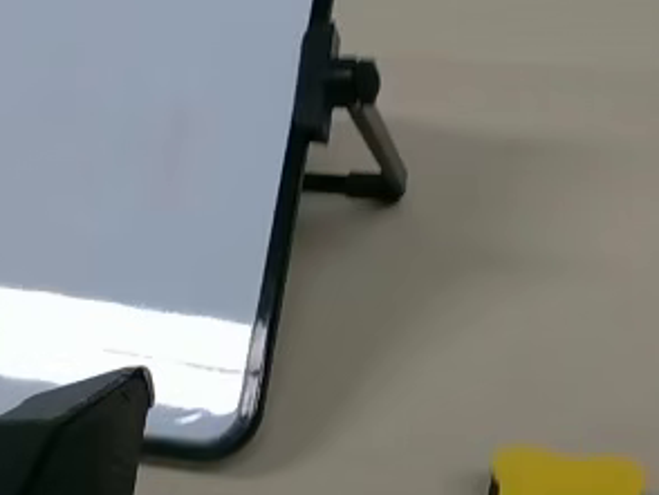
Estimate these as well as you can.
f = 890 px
Tell me the distance between the camera and the spot at pixel column 415, row 478. (Unit: meters) No need to be exact.
=> Roughly 0.23 m.
Is the spot at pixel column 88, row 435 further back in the scene than the spot at pixel column 10, row 243?
=> No.
Compare the spot at pixel column 402, row 321 with the spot at pixel column 440, row 491: which one is closer to the camera?
=> The spot at pixel column 440, row 491.
In this picture, how far from the camera is the spot at pixel column 106, row 263? (Unit: meters) No need to be exact.
=> Roughly 0.24 m.
